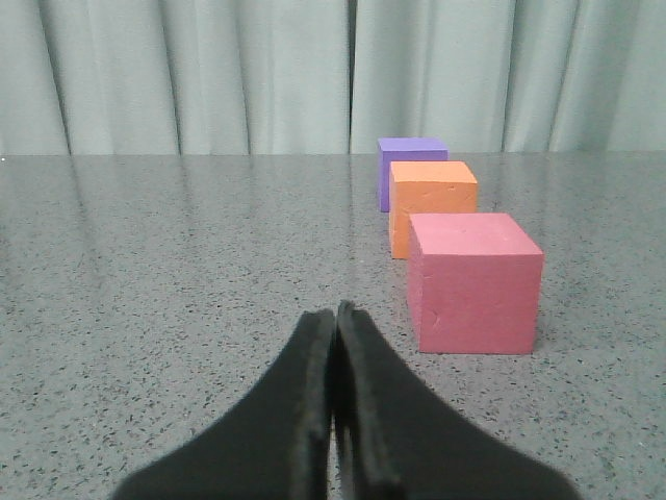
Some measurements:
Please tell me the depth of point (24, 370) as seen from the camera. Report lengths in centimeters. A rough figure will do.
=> 27 cm
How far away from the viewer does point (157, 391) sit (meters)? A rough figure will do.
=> 0.25 m
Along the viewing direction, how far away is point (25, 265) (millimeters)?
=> 389 mm
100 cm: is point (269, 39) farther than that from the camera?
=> no
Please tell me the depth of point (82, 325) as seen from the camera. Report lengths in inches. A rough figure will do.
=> 12 in
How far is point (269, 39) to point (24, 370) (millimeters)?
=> 509 mm
